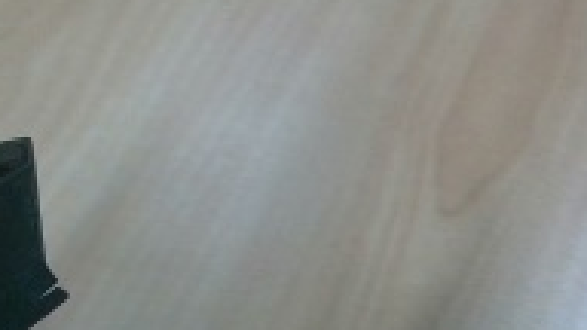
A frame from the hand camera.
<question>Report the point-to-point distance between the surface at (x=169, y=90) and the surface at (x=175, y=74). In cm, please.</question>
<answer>0.6cm</answer>
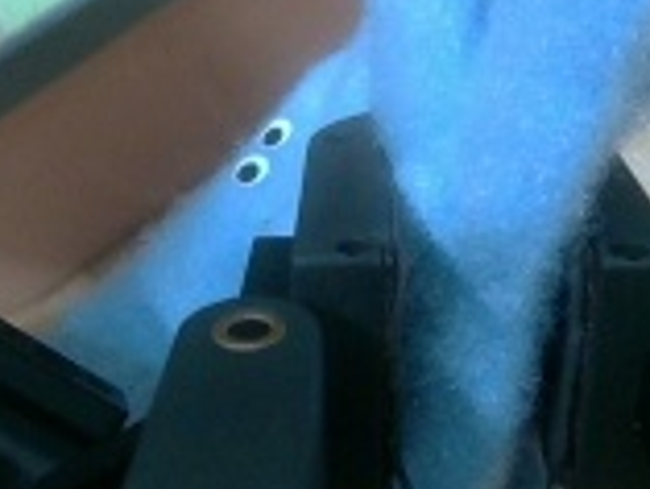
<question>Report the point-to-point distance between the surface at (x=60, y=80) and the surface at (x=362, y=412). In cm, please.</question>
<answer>16.4cm</answer>
